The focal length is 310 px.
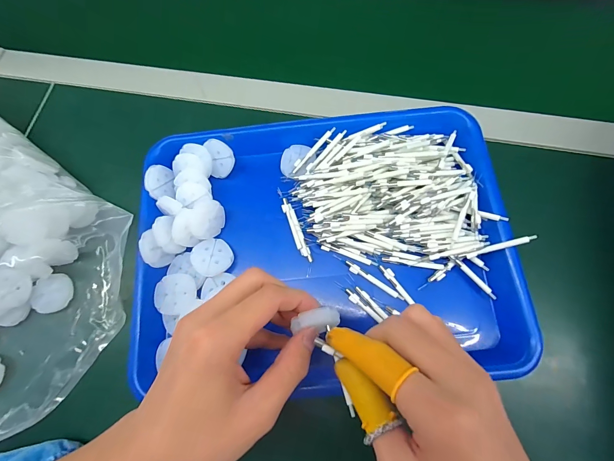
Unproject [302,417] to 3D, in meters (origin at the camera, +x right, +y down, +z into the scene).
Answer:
(-0.004, 0.186, 0.304)

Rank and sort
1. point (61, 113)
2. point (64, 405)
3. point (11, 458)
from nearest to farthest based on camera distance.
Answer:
point (11, 458) < point (64, 405) < point (61, 113)

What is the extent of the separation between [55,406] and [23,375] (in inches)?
1.74

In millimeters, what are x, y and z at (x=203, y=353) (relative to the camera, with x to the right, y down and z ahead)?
(-55, 65, 162)

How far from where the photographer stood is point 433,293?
10.82 inches

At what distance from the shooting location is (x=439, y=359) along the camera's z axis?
0.536ft

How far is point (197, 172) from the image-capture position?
0.296 metres

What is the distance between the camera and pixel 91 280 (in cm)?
29.7

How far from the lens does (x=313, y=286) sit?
0.916ft

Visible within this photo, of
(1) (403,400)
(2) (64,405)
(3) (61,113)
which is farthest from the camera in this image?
(3) (61,113)

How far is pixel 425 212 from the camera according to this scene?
0.274 metres

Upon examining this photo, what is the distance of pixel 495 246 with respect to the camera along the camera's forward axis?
0.861 ft

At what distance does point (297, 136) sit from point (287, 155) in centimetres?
2.0

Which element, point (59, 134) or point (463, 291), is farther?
point (59, 134)

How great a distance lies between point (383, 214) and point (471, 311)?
0.116 meters

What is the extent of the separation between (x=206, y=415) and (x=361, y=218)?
0.611 feet

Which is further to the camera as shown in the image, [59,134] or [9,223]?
[59,134]

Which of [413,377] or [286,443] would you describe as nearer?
[413,377]

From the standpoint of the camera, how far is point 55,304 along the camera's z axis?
0.959 ft

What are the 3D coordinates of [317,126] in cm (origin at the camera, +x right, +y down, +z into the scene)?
(1.0, -10.3, 30.1)

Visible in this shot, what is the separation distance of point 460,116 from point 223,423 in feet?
1.043

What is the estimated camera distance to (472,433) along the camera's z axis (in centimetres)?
13.5

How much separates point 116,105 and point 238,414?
0.417 meters
